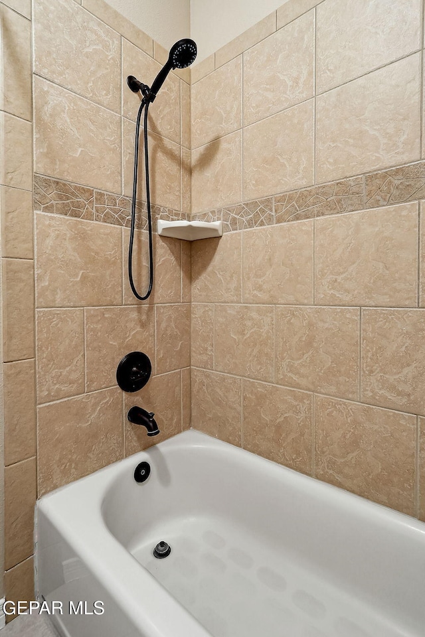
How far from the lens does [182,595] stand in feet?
3.41

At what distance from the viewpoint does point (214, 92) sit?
4.65ft

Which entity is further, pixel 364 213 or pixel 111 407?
pixel 111 407

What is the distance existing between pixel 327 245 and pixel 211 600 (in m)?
1.23

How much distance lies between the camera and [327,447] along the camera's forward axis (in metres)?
1.12

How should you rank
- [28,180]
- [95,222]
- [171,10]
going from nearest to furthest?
[28,180], [95,222], [171,10]

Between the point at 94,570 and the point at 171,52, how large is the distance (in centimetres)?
153

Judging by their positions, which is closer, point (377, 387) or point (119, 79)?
point (377, 387)

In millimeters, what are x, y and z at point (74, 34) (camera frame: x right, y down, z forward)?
(-468, -963, 1072)

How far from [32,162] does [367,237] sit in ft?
3.53

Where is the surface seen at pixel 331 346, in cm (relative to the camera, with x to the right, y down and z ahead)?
(41, 10, 109)

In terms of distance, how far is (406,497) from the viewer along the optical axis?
96 cm

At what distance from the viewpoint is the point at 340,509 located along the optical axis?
103 centimetres

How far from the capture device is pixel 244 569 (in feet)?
3.71

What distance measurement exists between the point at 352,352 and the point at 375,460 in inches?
13.9

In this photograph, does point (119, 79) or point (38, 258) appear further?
point (119, 79)

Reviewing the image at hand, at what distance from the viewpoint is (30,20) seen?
971mm

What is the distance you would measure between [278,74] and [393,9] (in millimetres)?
387

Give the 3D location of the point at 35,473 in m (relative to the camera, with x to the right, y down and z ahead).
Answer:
(-0.57, 0.50, 1.03)

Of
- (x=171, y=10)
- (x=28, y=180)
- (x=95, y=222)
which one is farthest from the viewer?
(x=171, y=10)

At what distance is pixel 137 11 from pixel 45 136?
0.75 meters

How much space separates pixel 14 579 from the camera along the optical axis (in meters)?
0.99

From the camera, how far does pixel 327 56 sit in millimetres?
1069
